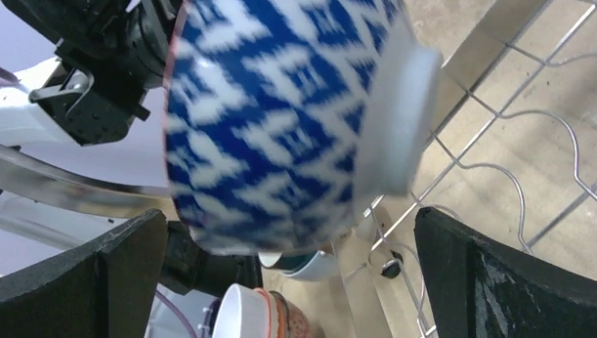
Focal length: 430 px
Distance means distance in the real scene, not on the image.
What's the as-the-crow-flies distance from the spot at (402, 268) to the spot at (371, 63)?
=> ~274mm
Estimate the camera's range to the spot at (509, 290).
=> 85mm.
What is the depth value of the spot at (152, 214)?
=> About 136mm from the camera.
Where along the depth axis is the spot at (371, 63), counting from the camera?
=> I'd say 106mm.
